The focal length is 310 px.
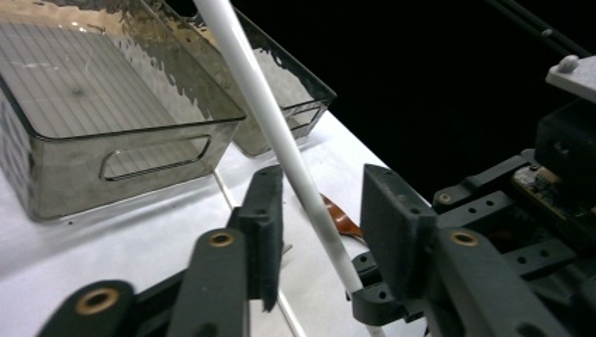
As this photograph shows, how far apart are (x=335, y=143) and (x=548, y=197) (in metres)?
0.369

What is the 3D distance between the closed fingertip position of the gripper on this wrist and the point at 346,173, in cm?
34.5

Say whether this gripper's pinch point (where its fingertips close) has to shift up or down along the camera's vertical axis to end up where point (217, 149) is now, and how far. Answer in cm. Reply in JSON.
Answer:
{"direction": "up", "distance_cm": 2.5}

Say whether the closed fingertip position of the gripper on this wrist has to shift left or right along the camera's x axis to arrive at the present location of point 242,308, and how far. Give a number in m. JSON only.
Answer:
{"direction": "left", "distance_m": 0.019}

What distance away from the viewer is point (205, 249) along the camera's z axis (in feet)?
0.219

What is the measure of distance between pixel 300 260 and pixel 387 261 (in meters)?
0.220

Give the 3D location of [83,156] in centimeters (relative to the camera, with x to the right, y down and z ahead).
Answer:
(-12.5, -0.7, 17.6)

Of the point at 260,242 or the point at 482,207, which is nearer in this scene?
the point at 260,242

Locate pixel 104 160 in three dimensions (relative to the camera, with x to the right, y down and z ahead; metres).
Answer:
(-0.120, -0.005, 0.189)

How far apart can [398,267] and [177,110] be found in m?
0.303

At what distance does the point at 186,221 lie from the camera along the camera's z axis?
0.840 feet

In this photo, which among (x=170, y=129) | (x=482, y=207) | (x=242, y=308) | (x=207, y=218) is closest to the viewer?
(x=242, y=308)

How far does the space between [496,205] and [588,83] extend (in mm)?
61

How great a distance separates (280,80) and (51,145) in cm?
35.9

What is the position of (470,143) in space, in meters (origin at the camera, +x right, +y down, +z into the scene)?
(0.518, -0.076, 0.913)

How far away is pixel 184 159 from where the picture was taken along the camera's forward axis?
25.8 centimetres

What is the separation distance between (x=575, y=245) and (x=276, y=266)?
129 mm

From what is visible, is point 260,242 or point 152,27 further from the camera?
point 152,27

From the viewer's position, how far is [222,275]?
0.059 metres

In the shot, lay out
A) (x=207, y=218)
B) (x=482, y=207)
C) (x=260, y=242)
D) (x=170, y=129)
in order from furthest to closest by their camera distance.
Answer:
(x=207, y=218) → (x=170, y=129) → (x=482, y=207) → (x=260, y=242)

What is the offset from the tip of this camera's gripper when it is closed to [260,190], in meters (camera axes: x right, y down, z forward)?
(-0.020, -0.001, -0.028)

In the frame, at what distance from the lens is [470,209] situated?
149 mm

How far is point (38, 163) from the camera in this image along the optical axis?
0.165 metres

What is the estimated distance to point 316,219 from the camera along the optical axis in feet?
0.352

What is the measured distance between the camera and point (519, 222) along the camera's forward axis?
14.5 centimetres

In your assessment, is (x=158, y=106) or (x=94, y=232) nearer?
(x=94, y=232)

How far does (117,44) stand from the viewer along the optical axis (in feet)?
1.209
